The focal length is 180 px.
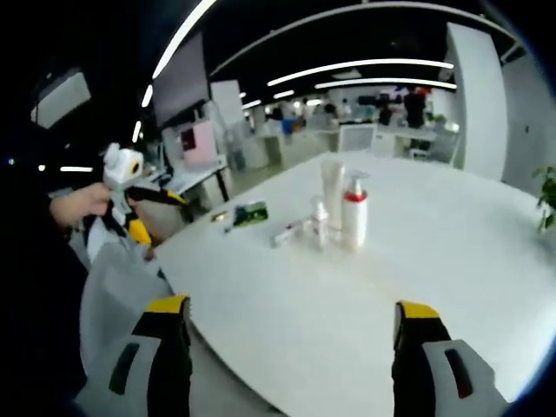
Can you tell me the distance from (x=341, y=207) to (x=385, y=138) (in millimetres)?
2209

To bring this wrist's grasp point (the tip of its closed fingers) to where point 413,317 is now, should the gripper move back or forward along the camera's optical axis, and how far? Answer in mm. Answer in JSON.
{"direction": "back", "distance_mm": 62}

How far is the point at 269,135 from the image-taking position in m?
3.296

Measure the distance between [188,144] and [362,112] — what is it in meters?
4.962

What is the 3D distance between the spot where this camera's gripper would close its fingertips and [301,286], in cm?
21.4

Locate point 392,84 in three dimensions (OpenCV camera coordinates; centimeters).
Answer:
(269.1, -347.7, 334.2)

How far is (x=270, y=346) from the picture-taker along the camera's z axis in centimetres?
23.1

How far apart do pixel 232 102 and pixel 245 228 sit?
493.6cm

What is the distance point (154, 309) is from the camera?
0.075m

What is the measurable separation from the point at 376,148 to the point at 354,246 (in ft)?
7.279

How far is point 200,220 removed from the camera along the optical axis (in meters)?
0.653

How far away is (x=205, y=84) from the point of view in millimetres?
498

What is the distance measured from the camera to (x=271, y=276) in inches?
14.19

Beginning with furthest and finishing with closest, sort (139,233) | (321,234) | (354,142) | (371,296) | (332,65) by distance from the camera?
(332,65), (354,142), (321,234), (371,296), (139,233)

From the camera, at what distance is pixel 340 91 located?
166.05 inches

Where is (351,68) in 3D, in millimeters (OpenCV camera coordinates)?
(1697, -4098, 3627)

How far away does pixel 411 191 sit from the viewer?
1.836ft

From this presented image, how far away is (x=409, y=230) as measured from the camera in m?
0.393

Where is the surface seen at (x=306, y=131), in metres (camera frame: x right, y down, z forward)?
(0.276, -1.425, 2.837)

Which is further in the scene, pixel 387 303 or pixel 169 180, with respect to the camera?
pixel 169 180

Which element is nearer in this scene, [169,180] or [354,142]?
[169,180]

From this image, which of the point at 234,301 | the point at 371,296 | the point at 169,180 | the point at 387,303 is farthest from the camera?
the point at 169,180

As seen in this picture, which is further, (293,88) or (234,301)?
(293,88)

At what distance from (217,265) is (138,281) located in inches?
9.51

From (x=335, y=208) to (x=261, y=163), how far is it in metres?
3.842

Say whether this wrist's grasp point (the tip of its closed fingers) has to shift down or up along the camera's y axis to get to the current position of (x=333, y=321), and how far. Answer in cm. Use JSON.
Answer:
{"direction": "down", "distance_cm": 10.9}

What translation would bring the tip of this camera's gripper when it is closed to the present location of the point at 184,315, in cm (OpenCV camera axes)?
(-7.1, 0.1, -4.6)
